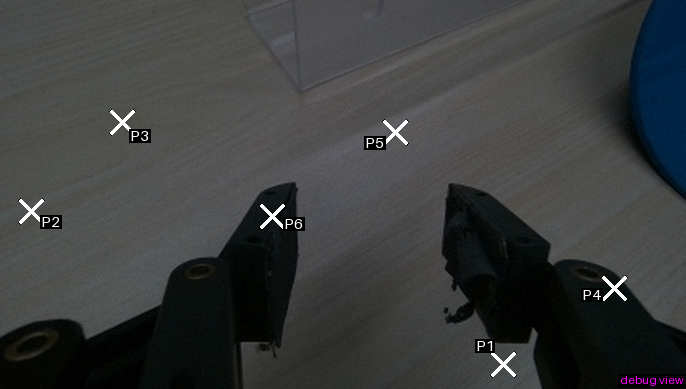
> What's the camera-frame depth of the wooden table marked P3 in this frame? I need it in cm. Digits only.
15.8
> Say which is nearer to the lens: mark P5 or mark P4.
mark P4
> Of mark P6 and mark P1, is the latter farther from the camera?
yes
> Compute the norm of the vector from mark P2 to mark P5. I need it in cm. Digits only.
15.2
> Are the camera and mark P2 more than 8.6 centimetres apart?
yes
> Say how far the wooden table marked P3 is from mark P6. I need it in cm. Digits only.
11.9
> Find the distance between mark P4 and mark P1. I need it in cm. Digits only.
6.9
